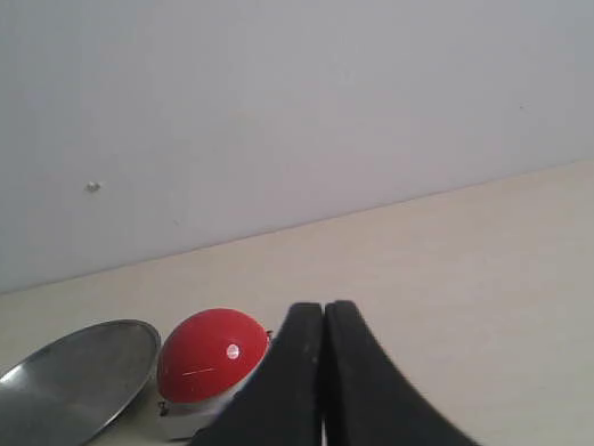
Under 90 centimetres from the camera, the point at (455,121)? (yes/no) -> yes
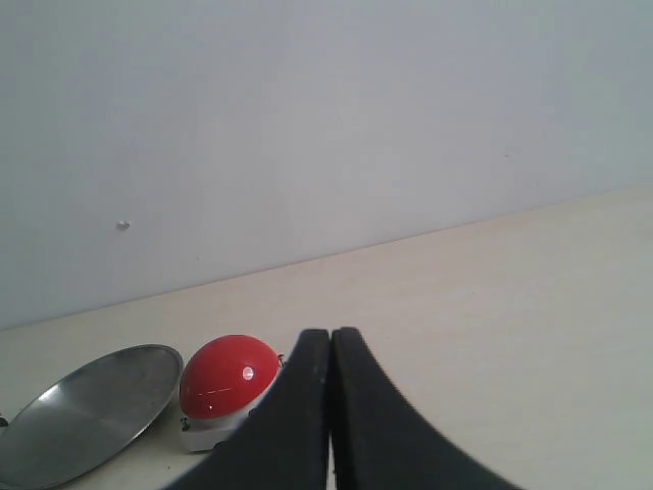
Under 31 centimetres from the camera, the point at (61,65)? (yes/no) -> no
